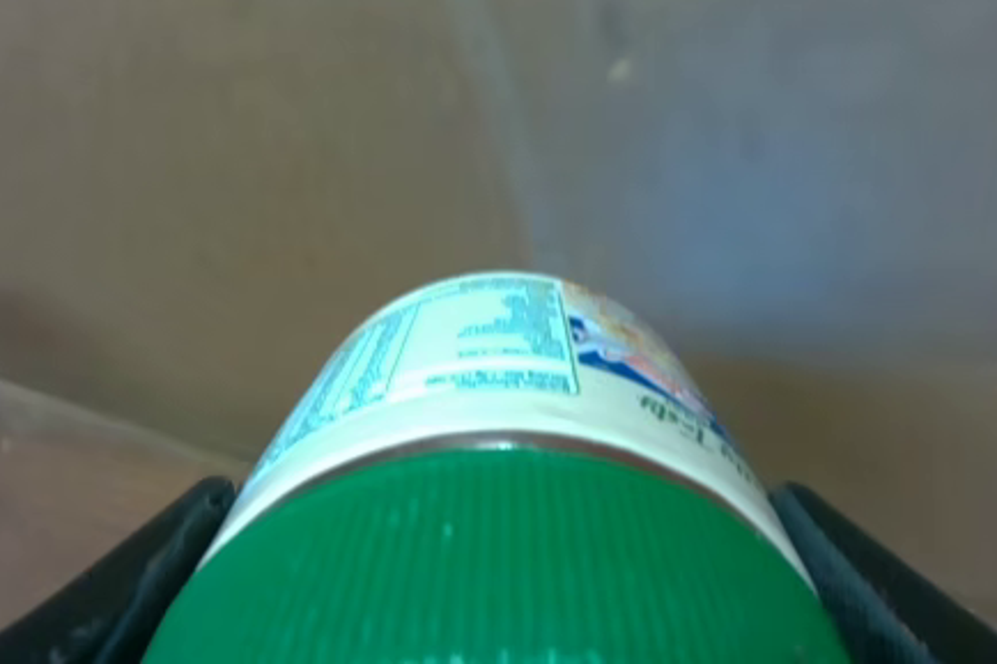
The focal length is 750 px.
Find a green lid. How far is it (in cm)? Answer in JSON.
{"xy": [465, 557], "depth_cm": 6.0}
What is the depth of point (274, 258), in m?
0.30
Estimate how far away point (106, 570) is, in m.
0.07
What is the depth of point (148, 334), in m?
0.39
